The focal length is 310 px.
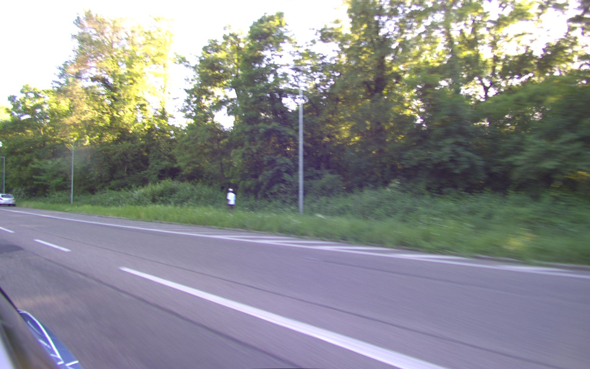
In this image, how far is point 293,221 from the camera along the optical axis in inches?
469

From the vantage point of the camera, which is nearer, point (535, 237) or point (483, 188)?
point (535, 237)

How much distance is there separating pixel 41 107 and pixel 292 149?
4808 cm

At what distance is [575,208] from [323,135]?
1671 cm

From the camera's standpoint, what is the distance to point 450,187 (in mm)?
18460

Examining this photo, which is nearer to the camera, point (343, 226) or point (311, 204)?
point (343, 226)

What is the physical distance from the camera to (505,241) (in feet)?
25.7

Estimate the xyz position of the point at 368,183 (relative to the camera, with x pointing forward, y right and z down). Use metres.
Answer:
(20.29, 5.16, 0.00)

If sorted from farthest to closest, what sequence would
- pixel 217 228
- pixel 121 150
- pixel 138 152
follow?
pixel 138 152 > pixel 121 150 > pixel 217 228

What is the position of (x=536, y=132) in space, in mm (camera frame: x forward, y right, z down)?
(13769, 11046, -2248)

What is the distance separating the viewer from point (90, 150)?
124ft

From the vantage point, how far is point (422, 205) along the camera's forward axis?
13178mm

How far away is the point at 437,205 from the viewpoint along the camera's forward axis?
45.3 feet

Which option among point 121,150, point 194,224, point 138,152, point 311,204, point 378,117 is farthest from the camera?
point 138,152

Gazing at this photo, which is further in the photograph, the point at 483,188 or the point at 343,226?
the point at 483,188

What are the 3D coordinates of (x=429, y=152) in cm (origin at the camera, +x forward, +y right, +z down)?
(1532, 696, -149)

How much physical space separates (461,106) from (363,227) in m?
9.25

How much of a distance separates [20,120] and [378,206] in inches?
2410

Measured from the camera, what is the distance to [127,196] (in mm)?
30479

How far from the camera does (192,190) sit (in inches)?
1023

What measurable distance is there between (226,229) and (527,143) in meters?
14.0

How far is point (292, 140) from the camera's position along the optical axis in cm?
2297

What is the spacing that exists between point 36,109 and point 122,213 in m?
43.7
